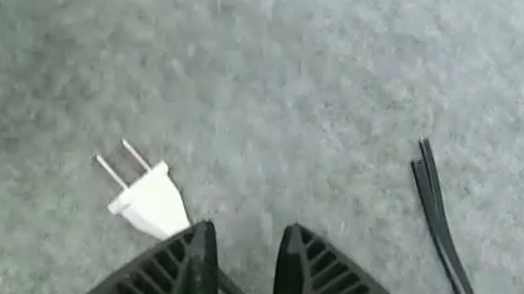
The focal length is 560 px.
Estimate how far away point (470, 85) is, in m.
0.312
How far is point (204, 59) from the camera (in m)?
0.242
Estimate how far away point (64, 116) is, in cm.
20.5
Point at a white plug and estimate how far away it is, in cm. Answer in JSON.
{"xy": [152, 203], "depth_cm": 20.0}
